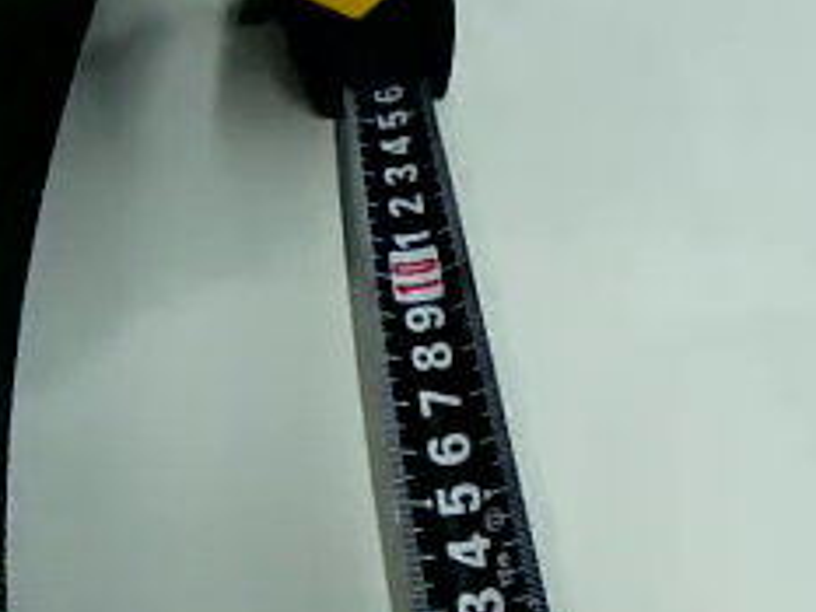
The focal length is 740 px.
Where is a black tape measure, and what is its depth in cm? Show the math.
Pixel: (460, 550)
Opposite edges: (377, 453), (503, 424)
Span in pixels = √((503 - 377)² + (453 - 424)²) = 129 px
Physical span ≈ 2.5 cm
Distance from the camera = focal length · physical span / span in pixels = 740 · 2.5 / 129 = 14.3 cm
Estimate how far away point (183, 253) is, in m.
0.174
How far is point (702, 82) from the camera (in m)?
0.194
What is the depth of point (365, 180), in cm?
17.0
